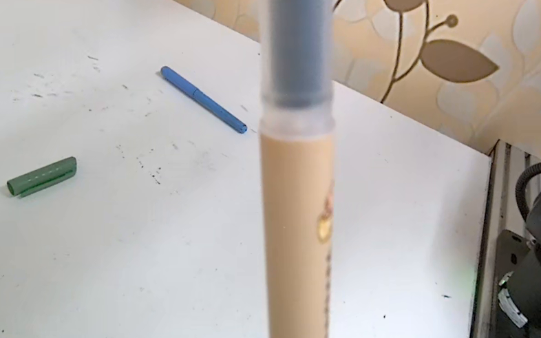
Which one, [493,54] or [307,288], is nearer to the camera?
[307,288]

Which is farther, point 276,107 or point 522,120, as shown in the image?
point 522,120

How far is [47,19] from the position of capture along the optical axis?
0.627 meters

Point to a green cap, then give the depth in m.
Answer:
(41, 177), 0.411 m

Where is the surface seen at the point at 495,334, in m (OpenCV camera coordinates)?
(0.198, 0.135, 0.396)

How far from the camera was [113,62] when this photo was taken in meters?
0.584

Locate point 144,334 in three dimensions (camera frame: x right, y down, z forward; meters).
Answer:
(-0.089, 0.110, 0.339)

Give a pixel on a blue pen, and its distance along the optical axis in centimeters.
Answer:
(203, 98), 55.7 centimeters

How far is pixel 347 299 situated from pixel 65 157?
0.948ft

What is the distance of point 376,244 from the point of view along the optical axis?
0.456 metres

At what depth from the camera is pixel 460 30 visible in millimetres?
638

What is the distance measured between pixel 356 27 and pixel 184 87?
30.1cm

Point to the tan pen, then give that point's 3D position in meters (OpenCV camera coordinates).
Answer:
(294, 255), at (0.004, 0.012, 0.072)

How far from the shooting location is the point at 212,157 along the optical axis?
19.53 inches

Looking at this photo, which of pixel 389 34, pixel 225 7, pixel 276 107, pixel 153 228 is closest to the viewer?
pixel 276 107

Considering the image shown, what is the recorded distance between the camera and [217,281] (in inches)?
15.20

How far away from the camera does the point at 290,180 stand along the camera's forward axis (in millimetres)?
67

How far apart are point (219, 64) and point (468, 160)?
36.2 centimetres

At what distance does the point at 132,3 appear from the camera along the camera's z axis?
715 millimetres

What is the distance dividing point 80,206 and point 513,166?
55.1 centimetres
